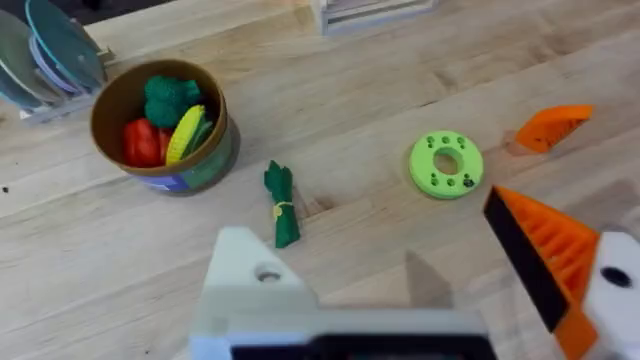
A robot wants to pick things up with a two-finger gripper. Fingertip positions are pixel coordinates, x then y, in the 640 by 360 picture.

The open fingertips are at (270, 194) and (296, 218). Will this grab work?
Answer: No

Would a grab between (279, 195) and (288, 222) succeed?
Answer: No

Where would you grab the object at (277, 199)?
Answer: [[264, 208], [301, 203]]

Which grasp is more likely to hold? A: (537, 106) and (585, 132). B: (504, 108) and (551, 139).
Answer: A

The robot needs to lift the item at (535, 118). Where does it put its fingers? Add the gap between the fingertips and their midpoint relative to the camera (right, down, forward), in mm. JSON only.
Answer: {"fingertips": [[531, 104], [589, 139]], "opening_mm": 74, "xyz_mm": [282, -72, 422]}

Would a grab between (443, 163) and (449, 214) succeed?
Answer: Yes

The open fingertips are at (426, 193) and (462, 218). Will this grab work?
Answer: No

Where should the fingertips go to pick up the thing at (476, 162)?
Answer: [[445, 168], [481, 193]]

